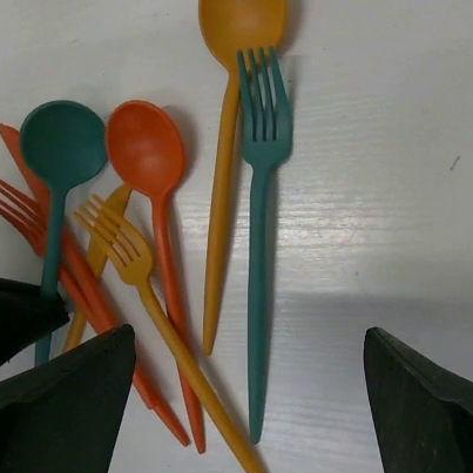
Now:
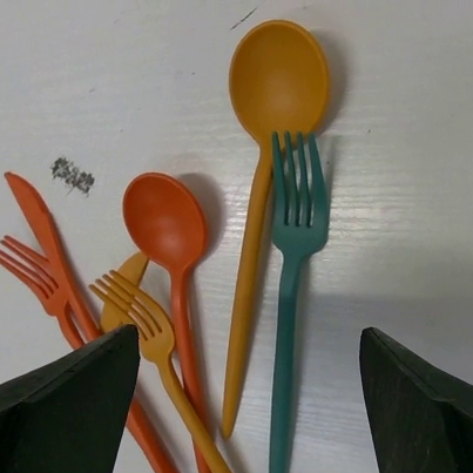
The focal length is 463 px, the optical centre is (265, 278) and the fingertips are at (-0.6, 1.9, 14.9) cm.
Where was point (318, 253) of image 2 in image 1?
[284, 165]
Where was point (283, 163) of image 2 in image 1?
[249, 85]
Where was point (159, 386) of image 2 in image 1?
[141, 311]
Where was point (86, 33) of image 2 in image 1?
out of view
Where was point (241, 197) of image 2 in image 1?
[213, 125]
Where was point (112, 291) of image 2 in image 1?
[98, 222]
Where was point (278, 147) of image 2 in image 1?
[244, 69]
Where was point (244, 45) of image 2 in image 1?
out of view
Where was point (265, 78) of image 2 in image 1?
[231, 3]
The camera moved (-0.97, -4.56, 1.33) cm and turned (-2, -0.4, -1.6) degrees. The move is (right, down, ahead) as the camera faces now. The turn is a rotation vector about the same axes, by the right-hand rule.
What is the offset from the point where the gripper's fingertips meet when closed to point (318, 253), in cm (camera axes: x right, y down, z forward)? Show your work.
Match in image 1: (284, 165)
Lens distortion: small
Without the rotation = (284, 165) rotated by (2, 0.4, 1.6) degrees = (291, 148)
Disparity in y = 148 - 253 = -105 px
Pixels from centre = 148 - 278 = -130 px
Depth = (focal length * move down - pixels from centre * move ahead) / disparity = (463 * (-4.56) - (-130) * 1.33) / (-105) = (-2111.28 - (-172.9)) / (-105) = -1938.38 / (-105) = 18.5 cm
Right of the camera = (x - centre x) * depth / focal length = (318 - 265) * 18.5 / 463 = 2.1 cm
Down from the camera = (y - centre y) * depth / focal length = (253 - 278) * 18.5 / 463 = -1.0 cm
Offset = (right, down, depth) - fingertips = (2.1, -1.0, 18.5) - (-0.6, 1.9, 14.9) = (2.7, -2.9, 3.6) cm
Would the fingertips close on that exact spot? no
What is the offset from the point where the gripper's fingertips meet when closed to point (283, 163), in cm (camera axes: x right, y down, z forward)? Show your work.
Match in image 1: (249, 85)
Lens distortion: small
Without the rotation = (249, 85) rotated by (2, 0.4, 1.6) degrees = (258, 65)
Disparity in y = 65 - 163 = -98 px
Pixels from centre = 65 - 278 = -213 px
Depth = (focal length * move down - pixels from centre * move ahead) / disparity = (463 * (-4.56) - (-213) * 1.33) / (-98) = (-2111.28 - (-283.29)) / (-98) = -1827.99 / (-98) = 18.7 cm
Right of the camera = (x - centre x) * depth / focal length = (283 - 265) * 18.7 / 463 = 0.7 cm
Down from the camera = (y - centre y) * depth / focal length = (163 - 278) * 18.7 / 463 = -4.6 cm
Offset = (right, down, depth) - fingertips = (0.7, -4.6, 18.7) - (-0.6, 1.9, 14.9) = (1.3, -6.5, 3.8) cm
Would the fingertips close on that exact spot? no
